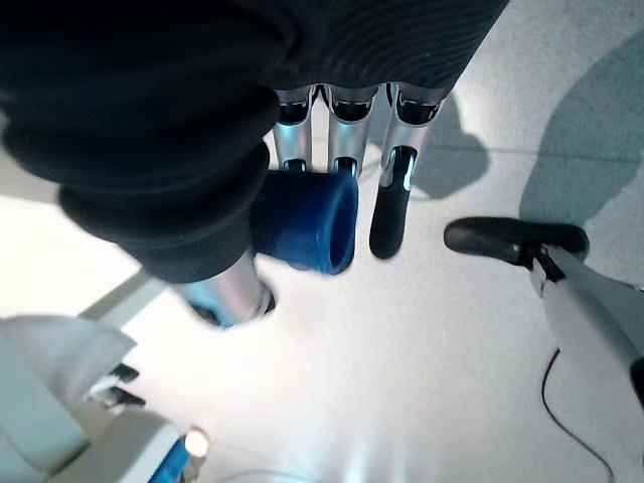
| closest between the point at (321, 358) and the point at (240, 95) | the point at (240, 95) |
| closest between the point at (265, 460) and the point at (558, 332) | the point at (558, 332) |
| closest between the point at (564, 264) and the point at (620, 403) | the point at (620, 403) |
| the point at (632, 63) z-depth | 37 centimeters |
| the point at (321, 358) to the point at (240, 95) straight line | 81 centimeters |
